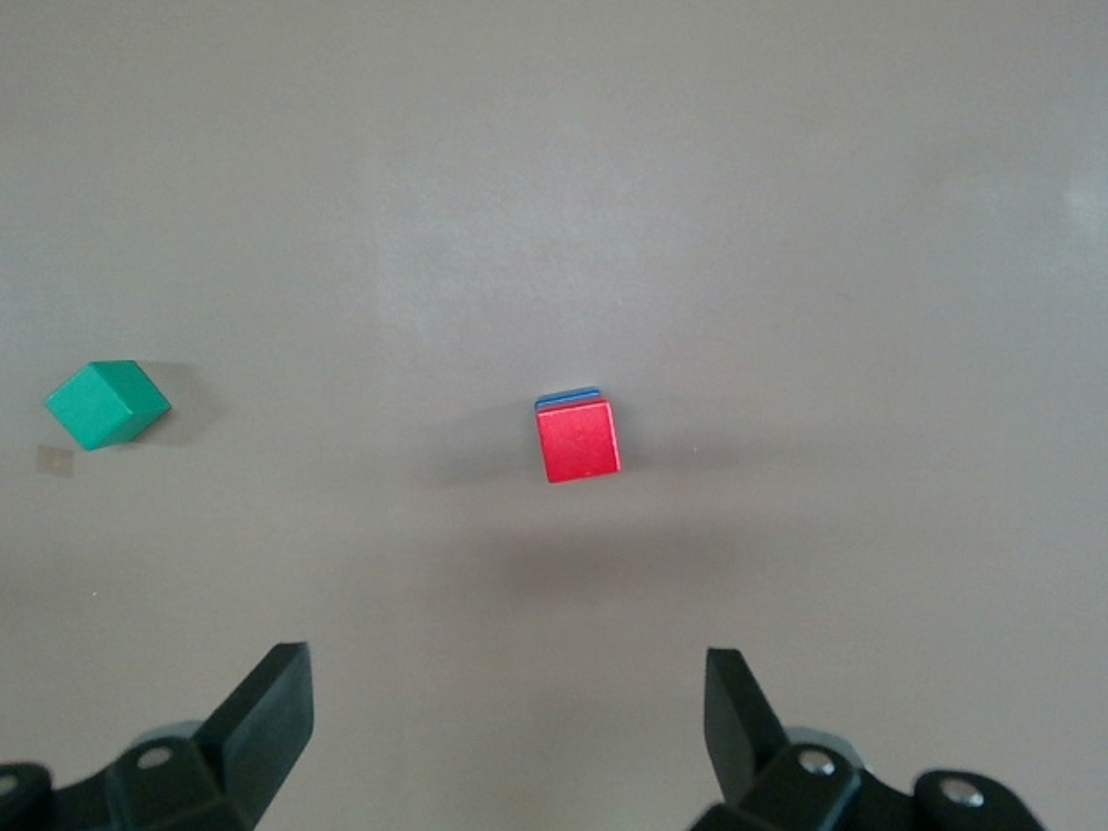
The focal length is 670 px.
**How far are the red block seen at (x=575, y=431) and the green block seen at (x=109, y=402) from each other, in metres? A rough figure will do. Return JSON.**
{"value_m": 0.35}

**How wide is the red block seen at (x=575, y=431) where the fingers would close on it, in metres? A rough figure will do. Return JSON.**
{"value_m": 0.05}

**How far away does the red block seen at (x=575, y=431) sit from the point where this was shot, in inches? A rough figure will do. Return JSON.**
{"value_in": 18}

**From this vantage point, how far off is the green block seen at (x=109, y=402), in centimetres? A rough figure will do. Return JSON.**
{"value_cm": 50}

